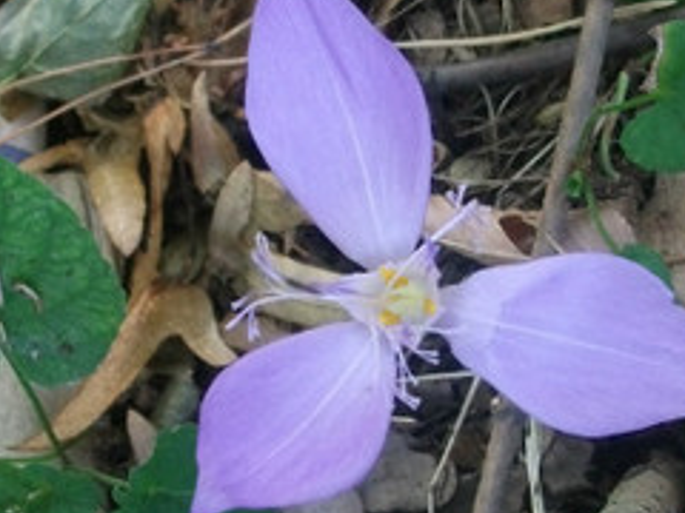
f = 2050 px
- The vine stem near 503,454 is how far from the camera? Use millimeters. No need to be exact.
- About 302 millimeters
